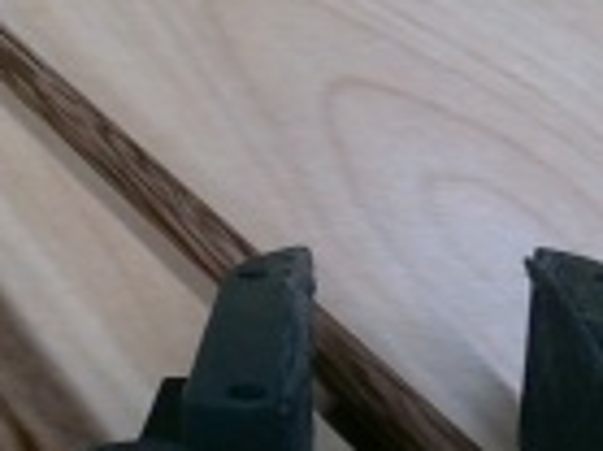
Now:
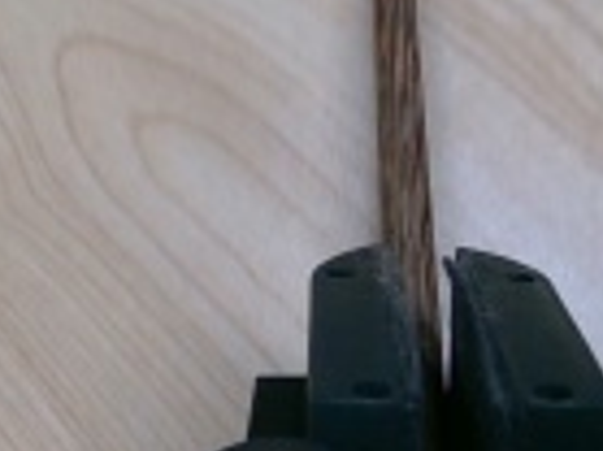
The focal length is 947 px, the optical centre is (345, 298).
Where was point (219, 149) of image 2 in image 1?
[528, 220]
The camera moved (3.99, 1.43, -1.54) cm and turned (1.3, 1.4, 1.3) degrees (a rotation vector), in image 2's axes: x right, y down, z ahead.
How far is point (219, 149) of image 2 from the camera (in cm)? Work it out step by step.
Match in image 1: (528, 220)
Lens distortion: small
With the camera's turn undone = (528, 220) rotated by (-1.3, -1.4, -1.3) degrees = (502, 238)
Disparity in x = 502 - 219 = 283 px
Pixels from centre = 502 - 345 = 157 px
Depth = (focal length × move right - pixels from centre × move ahead) / disparity = (947 × 3.99 - 157 × (-1.54)) / 283 = (3778.53 - (-241.78)) / 283 = 4020.31 / 283 = 14.2 cm
